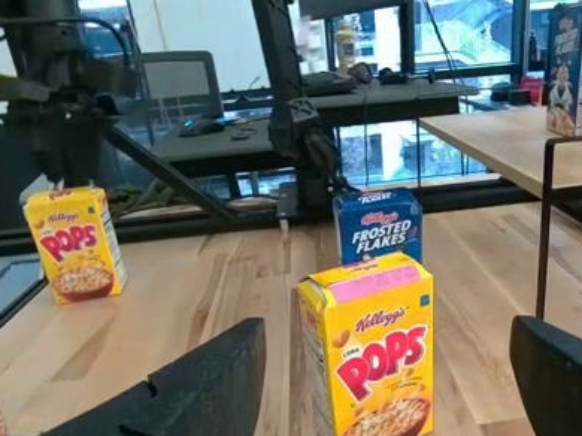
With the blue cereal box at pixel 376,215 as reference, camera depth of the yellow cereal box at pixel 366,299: closer.
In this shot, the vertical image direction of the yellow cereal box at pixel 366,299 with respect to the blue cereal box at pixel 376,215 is down.
